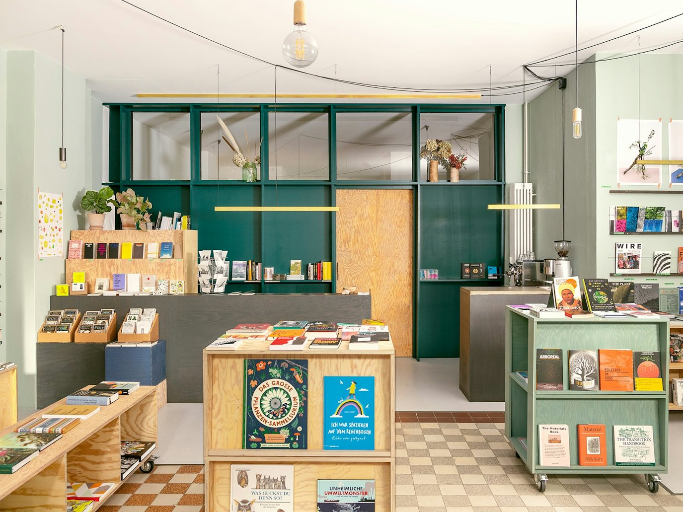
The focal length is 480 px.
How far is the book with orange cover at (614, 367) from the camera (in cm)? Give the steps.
Edge pixels: (616, 349), (616, 391)
Actual size ≈ 26.7 cm
Apparent size = 391 − 349 = 42 px
Depth = focal length × actual size ÷ apparent size = 480 × 26.7 ÷ 42 = 305.1 cm
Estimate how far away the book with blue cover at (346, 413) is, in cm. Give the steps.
Edge pixels: (348, 376), (348, 450)
Actual size ≈ 37.0 cm
Apparent size = 450 − 376 = 74 px
Depth = focal length × actual size ÷ apparent size = 480 × 37.0 ÷ 74 = 240.0 cm
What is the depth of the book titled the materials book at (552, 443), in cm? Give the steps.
Edge pixels: (554, 424), (554, 466)
Actual size ≈ 27.2 cm
Apparent size = 466 − 424 = 42 px
Depth = focal length × actual size ÷ apparent size = 480 × 27.2 ÷ 42 = 310.9 cm
